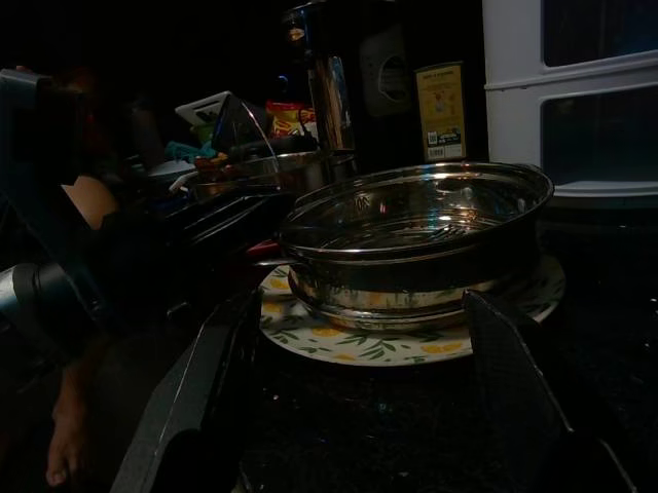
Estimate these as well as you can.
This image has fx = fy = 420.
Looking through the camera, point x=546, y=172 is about 373 millimeters away.
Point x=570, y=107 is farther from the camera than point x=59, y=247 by 165 millimeters.
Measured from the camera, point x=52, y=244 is 178 millimeters away.
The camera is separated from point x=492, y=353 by 91 millimeters.
